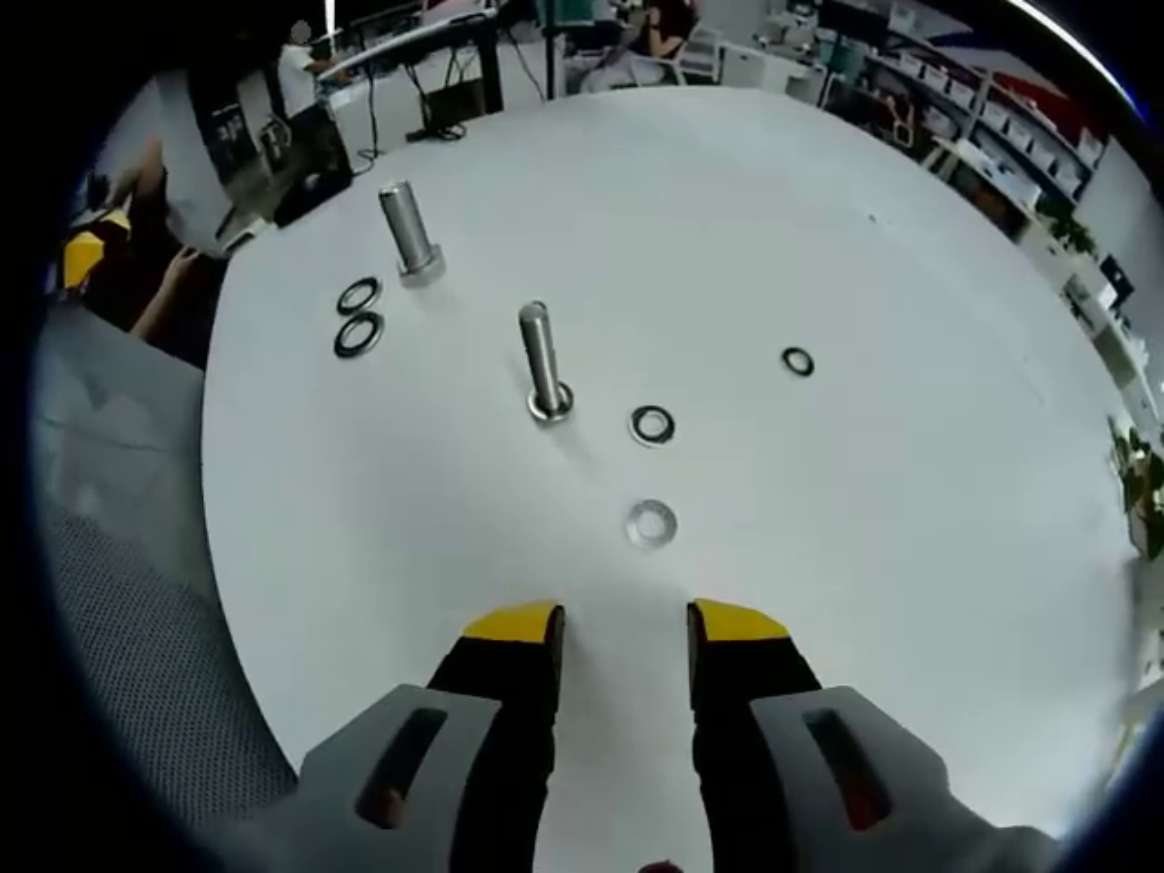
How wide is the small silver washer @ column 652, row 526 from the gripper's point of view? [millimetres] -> 20 mm
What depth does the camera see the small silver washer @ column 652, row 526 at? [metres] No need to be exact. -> 0.14 m
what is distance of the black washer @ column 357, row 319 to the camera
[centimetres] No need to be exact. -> 19 cm
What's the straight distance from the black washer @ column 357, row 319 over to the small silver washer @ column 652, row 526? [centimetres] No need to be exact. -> 21 cm
